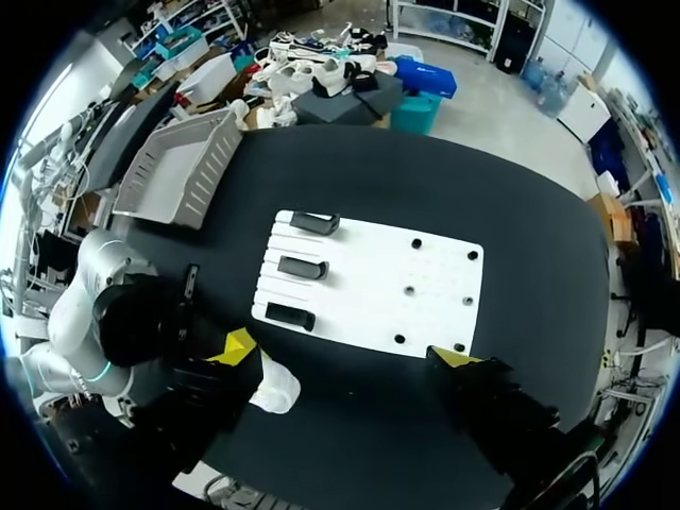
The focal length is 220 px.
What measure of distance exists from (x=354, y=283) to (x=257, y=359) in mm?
196

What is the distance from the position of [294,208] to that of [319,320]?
0.547 ft

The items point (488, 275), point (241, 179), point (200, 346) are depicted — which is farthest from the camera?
point (241, 179)

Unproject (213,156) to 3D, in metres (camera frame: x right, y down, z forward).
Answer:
(-0.235, -0.197, 0.315)

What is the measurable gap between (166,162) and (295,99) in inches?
17.23

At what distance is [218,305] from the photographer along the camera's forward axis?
0.31 meters

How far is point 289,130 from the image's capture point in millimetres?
362

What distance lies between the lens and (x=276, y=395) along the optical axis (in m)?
0.13

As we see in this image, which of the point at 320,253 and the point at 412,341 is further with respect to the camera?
the point at 320,253

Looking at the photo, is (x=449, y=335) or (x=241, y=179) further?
(x=241, y=179)

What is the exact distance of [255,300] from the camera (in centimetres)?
29.4

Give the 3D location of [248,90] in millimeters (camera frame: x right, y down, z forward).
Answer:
(-454, -830, 739)

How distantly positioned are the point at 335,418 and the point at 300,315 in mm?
155

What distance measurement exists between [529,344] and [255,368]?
356mm

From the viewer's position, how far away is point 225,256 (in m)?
0.32

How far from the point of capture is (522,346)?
237 mm

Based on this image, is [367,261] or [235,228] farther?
[235,228]

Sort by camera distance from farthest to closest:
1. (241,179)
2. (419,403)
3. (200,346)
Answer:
(241,179) → (200,346) → (419,403)

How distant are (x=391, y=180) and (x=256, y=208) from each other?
0.21m

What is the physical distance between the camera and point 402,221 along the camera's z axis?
29.7 centimetres

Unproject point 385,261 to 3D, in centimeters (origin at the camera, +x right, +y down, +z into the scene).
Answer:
(5.1, -0.6, 28.1)

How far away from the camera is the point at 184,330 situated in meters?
0.16

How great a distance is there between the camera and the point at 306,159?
0.34m
